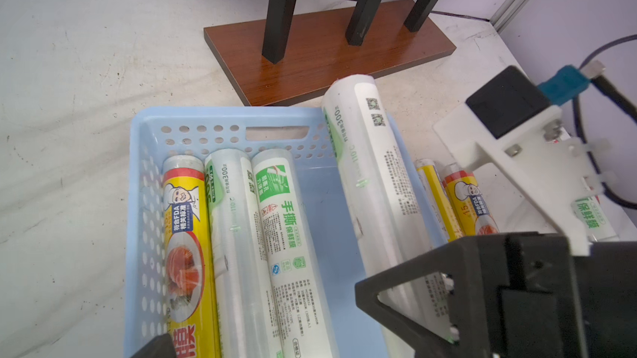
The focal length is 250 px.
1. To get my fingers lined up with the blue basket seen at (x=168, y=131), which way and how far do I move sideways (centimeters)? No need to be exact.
12 cm left.
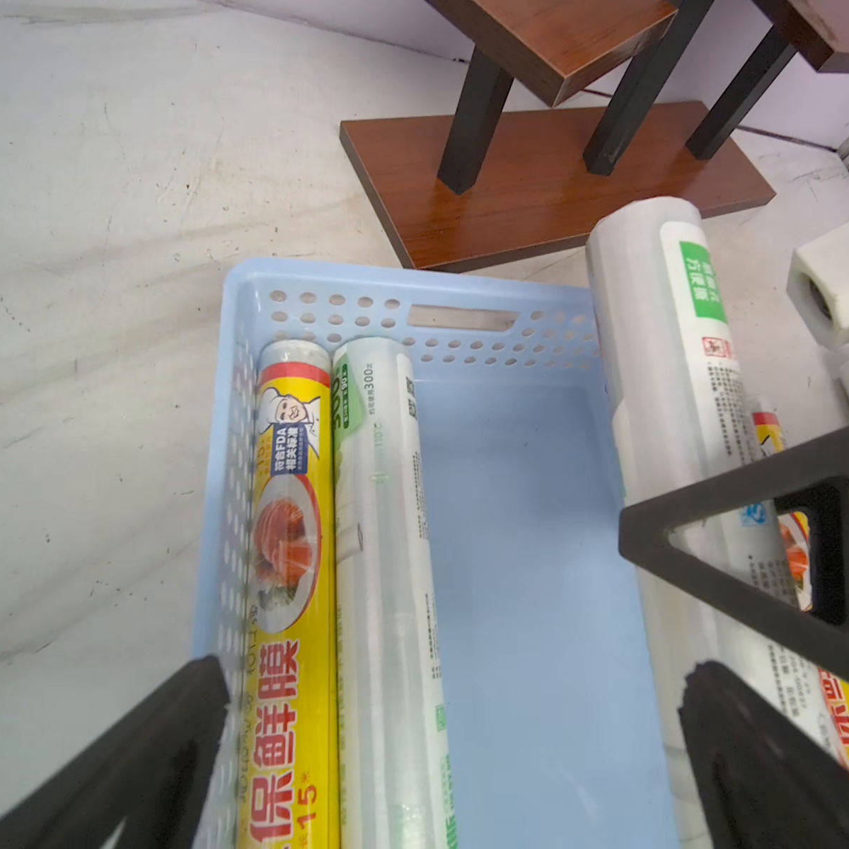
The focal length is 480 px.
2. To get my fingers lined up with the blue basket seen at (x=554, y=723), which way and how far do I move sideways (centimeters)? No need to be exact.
5 cm right.
